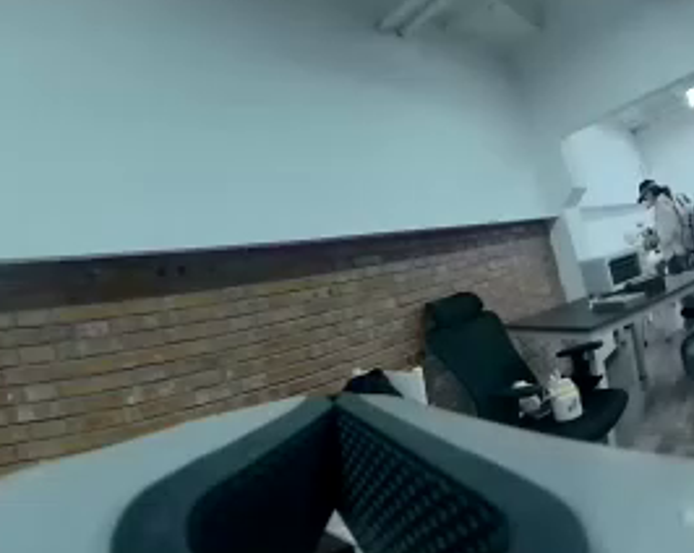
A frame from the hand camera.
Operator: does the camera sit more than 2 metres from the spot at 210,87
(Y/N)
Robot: N
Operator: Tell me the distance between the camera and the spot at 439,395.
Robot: 2.1 metres
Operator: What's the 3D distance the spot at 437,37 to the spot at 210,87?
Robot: 2.0 metres
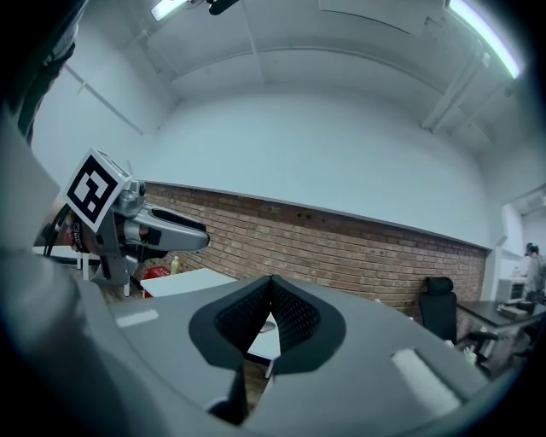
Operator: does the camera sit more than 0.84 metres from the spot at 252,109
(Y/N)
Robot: Y
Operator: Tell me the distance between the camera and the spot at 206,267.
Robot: 1.0 metres
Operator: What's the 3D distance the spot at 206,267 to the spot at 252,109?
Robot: 1.7 metres
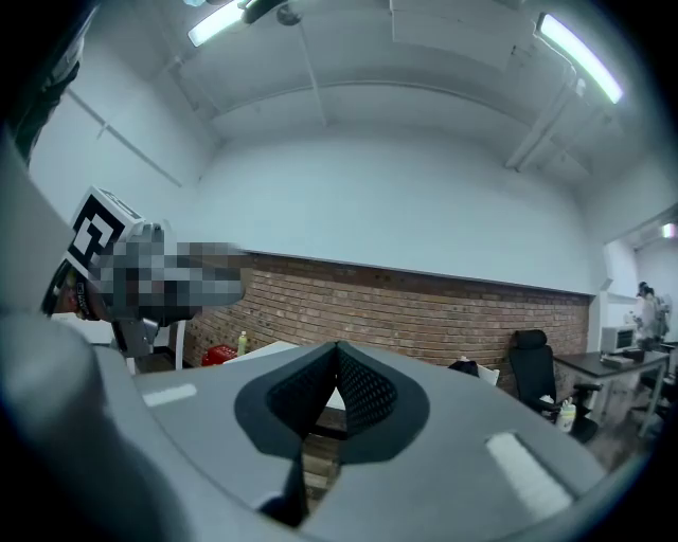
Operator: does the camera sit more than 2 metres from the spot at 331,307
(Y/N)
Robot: N
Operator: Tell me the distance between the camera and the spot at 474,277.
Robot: 1.0 metres
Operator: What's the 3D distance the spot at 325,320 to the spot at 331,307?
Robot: 0.1 metres
